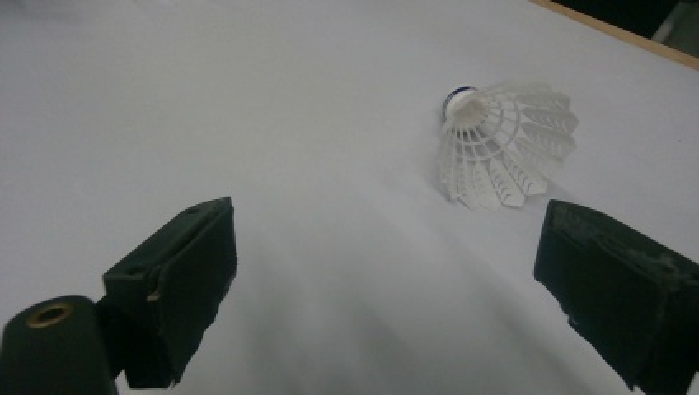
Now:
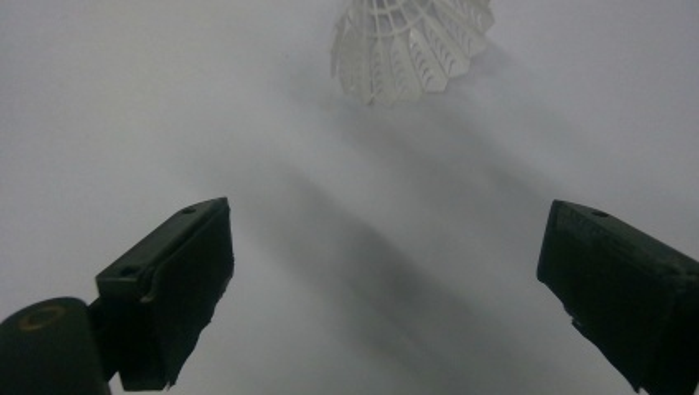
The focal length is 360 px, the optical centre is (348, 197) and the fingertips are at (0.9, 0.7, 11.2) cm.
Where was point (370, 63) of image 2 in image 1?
[456, 173]
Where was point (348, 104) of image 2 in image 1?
[435, 198]
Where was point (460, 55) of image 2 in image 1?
[538, 178]
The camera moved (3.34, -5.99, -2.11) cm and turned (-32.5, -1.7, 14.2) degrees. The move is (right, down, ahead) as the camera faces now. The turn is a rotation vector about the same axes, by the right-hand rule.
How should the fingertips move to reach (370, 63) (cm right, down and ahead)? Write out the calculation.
Same point in image 1: (456, 173)
Lens distortion: small
With the camera's turn undone = (456, 173) rotated by (32.5, 1.7, -14.2) degrees = (456, -106)
Disparity in y = -106 - 63 = -169 px
Pixels from centre = -106 - 197 = -303 px
Depth = (focal length · move down - pixels from centre · move ahead) / disparity = (360 · (-5.99) - (-303) · (-2.11)) / (-169) = (-2156.4 - 639.33) / (-169) = -2795.73 / (-169) = 16.5 cm
Right of the camera = (x - centre x) · depth / focal length = (370 - 348) · 16.5 / 360 = 1.0 cm
Down from the camera = (y - centre y) · depth / focal length = (63 - 197) · 16.5 / 360 = -6.1 cm
From the fingertips = (right, down, depth) - fingertips = (1.0, -6.1, 16.5) - (0.9, 0.7, 11.2) = (0.1, -6.8, 5.3) cm
Between the fingers? no
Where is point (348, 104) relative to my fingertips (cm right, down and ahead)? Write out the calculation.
Same point in image 1: (435, 198)
Lens distortion: small
With the camera's turn undone = (435, 198) rotated by (32.5, 1.7, -14.2) degrees = (433, -60)
Disparity in y = -60 - 104 = -164 px
Pixels from centre = -60 - 197 = -257 px
Depth = (focal length · move down - pixels from centre · move ahead) / disparity = (360 · (-5.99) - (-257) · (-2.11)) / (-164) = (-2156.4 - 542.27) / (-164) = -2698.67 / (-164) = 16.5 cm
Right of the camera = (x - centre x) · depth / focal length = (348 - 348) · 16.5 / 360 = 0.0 cm
Down from the camera = (y - centre y) · depth / focal length = (104 - 197) · 16.5 / 360 = -4.3 cm
From the fingertips = (right, down, depth) - fingertips = (0.0, -4.3, 16.5) - (0.9, 0.7, 11.2) = (-0.9, -5.0, 5.3) cm
Between the fingers? no
